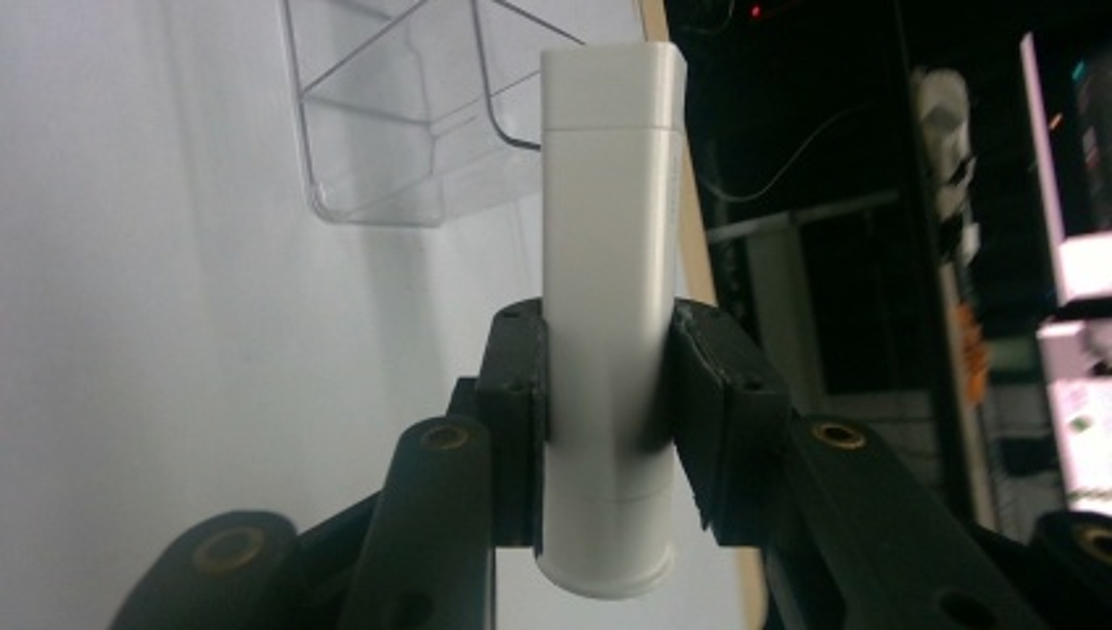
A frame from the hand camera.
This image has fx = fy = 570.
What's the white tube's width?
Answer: Around 1.7 centimetres.
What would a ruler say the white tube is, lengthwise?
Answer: Around 7.9 centimetres.
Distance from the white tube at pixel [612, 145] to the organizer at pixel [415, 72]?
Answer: Around 9.9 centimetres.
